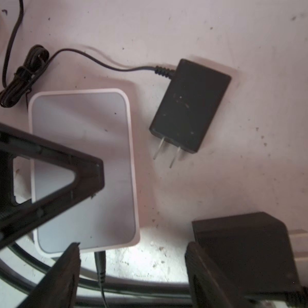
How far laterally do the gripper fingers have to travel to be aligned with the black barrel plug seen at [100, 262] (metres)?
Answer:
left by 0.022 metres
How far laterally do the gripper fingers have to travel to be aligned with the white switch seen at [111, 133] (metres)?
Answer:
left by 0.012 metres
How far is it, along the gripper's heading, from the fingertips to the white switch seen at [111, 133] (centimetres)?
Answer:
5.8 centimetres
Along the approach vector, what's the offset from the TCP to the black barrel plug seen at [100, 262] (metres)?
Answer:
0.023 metres
